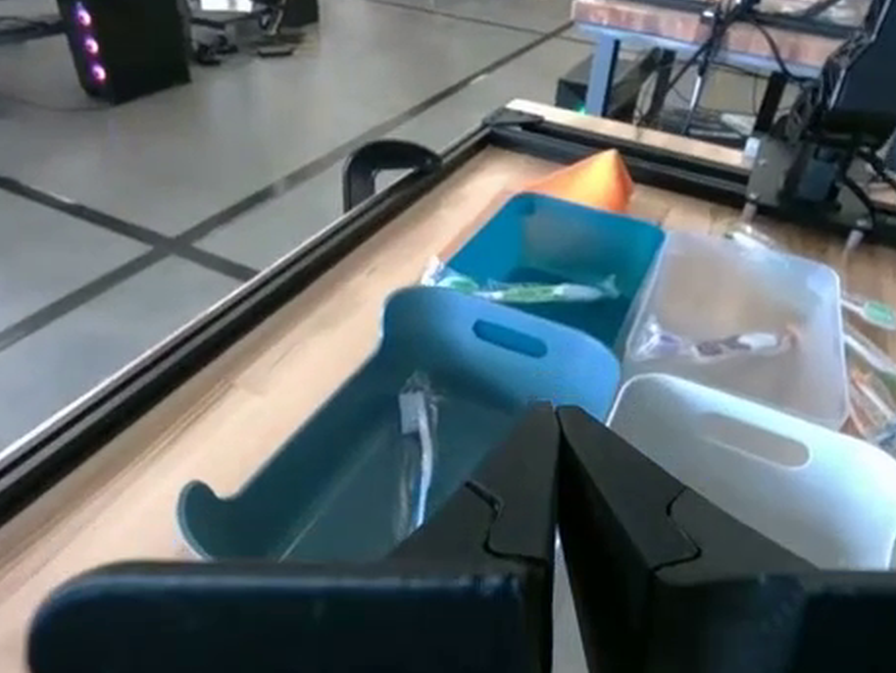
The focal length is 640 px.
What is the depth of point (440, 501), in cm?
35.3
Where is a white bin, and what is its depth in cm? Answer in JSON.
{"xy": [800, 481], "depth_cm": 32.6}
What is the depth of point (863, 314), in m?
0.538
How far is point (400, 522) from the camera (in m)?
0.341
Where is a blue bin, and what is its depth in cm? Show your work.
Location: (318, 511)
Opposite edges: (193, 547), (552, 322)
Apparent size = √((552 − 193)² + (547 − 322)²) = 424 px
True size ≈ 21.1 cm
Distance = focal length × true size / apparent size = 640 × 21.1 / 424 = 31.8 cm
